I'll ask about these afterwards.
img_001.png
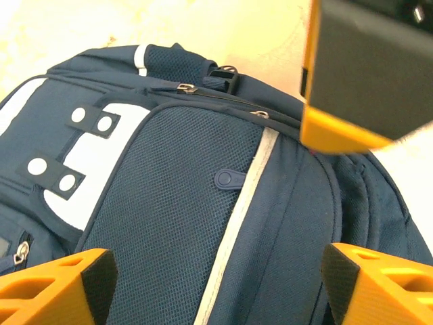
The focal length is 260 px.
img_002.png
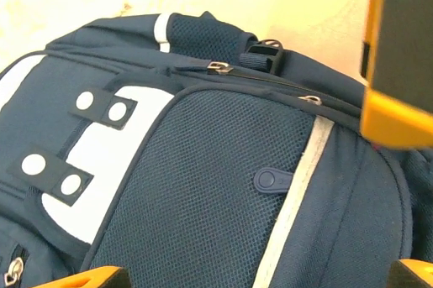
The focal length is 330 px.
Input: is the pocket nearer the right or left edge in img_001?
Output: Left.
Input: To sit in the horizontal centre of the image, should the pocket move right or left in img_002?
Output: Right.
